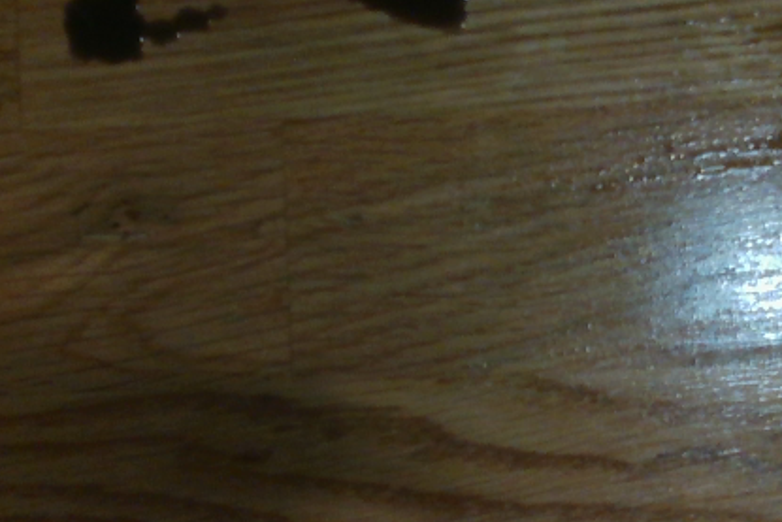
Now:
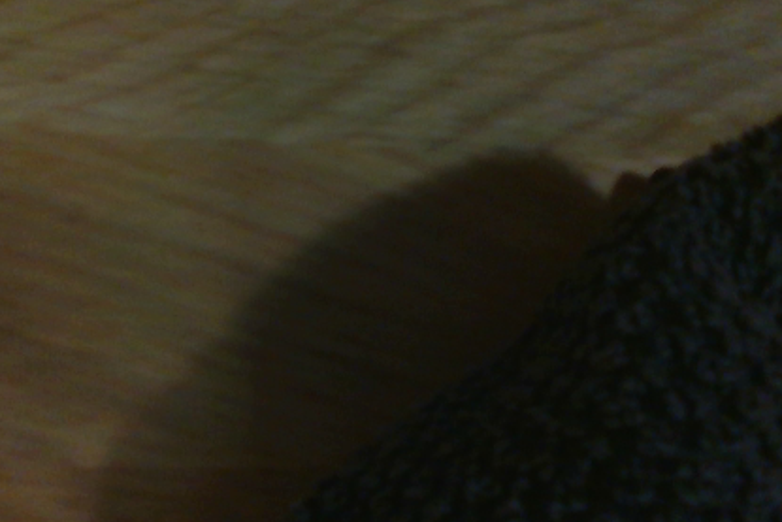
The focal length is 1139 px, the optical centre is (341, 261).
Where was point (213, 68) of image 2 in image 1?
out of view
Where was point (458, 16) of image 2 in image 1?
out of view
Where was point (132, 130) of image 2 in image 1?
out of view
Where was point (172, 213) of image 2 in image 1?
out of view
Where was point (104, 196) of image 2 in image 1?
out of view
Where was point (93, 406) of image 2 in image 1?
out of view
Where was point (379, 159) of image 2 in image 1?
out of view
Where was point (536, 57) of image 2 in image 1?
out of view
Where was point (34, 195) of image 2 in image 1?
out of view
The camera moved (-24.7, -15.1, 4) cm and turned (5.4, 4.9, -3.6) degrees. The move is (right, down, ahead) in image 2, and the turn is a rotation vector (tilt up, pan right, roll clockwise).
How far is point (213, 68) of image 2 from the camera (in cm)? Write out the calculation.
Same point in image 1: out of view, so can't triangulate
Depth by eye: about 18.4 cm
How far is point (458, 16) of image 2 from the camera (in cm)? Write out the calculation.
Same point in image 1: out of view, so can't triangulate
Depth by eye: about 18.9 cm
